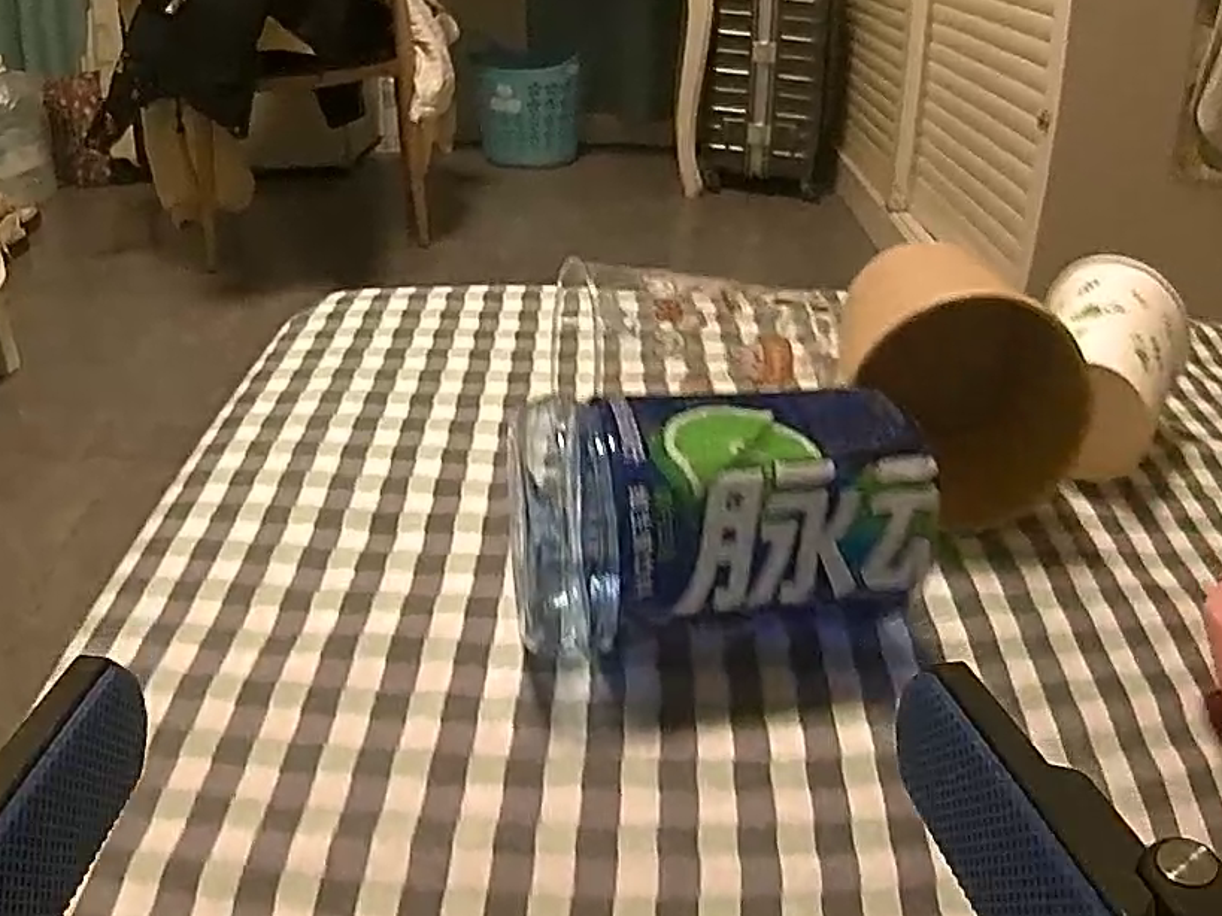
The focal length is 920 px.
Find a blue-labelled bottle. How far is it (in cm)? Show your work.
Position in the image: (648, 506)
Opposite edges: (717, 398), (728, 618)
Size in pixels = sqrt((728 - 717)^2 + (618 - 398)^2) = 220 px
True size ≈ 5.7 cm
Depth = focal length * true size / size in pixels = 920 * 5.7 / 220 = 23.8 cm
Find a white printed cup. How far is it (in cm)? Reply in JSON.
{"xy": [1121, 311], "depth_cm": 30.9}
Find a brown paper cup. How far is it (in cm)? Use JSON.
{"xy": [981, 364], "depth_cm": 29.8}
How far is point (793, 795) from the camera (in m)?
0.205
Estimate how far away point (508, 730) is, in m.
0.227
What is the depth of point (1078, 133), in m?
1.012
